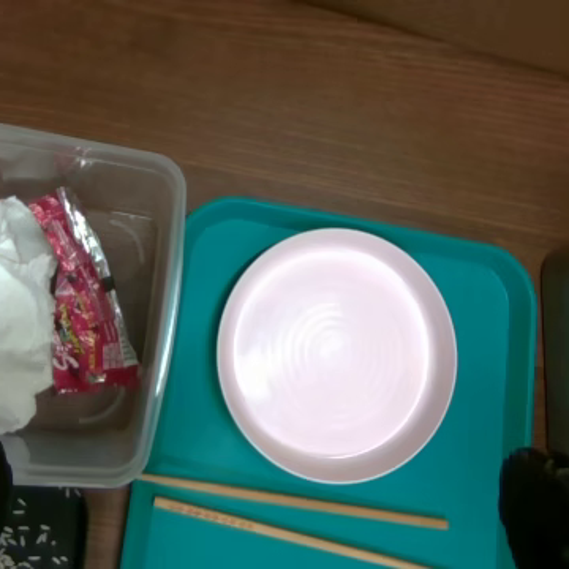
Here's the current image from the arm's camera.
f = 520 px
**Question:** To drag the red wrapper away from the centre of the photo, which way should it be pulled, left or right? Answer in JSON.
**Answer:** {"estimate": "left"}

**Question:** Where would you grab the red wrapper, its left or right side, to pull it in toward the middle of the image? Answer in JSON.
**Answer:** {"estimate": "right"}

